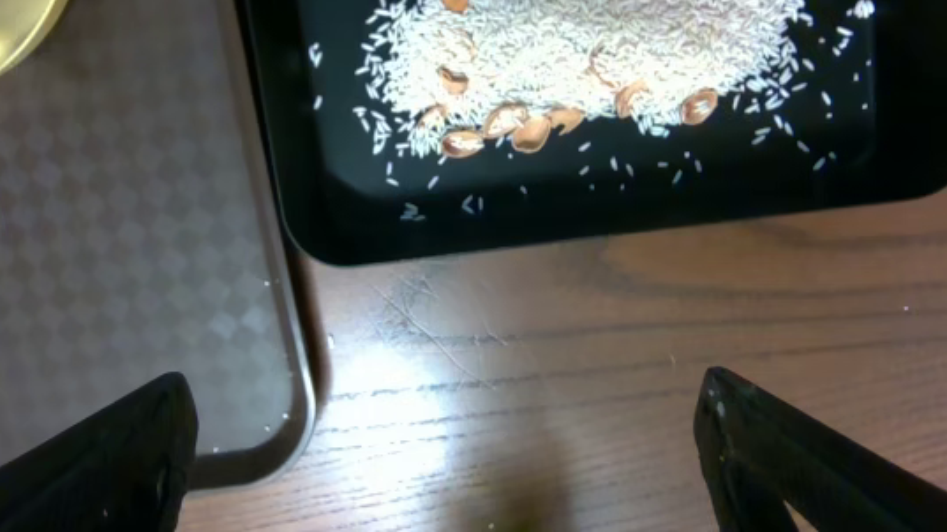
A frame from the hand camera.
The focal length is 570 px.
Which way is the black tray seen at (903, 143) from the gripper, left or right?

right

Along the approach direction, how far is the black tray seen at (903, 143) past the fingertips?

approximately 6.7 inches

